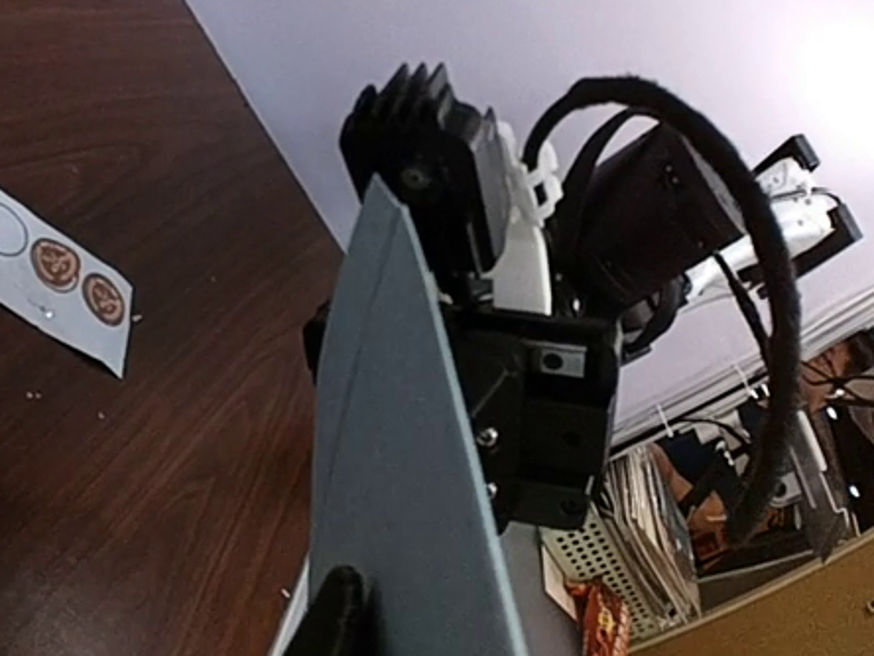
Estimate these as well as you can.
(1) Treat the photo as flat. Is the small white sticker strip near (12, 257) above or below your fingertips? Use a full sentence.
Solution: In the photo, the small white sticker strip near (12, 257) is above the fingertips.
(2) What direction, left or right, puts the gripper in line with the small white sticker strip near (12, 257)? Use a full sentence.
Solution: In this image, the small white sticker strip near (12, 257) sits on the gripper's left.
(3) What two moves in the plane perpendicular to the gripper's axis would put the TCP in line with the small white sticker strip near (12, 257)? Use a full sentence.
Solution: To center the small white sticker strip near (12, 257) on the tool axis, the gripper moves 198 millimetres left and 37 millimetres down.
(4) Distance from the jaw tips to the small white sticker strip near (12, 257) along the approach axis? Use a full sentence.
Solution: The small white sticker strip near (12, 257) lies ahead of the gripper tips, along the gripper axis, by 203 millimetres.
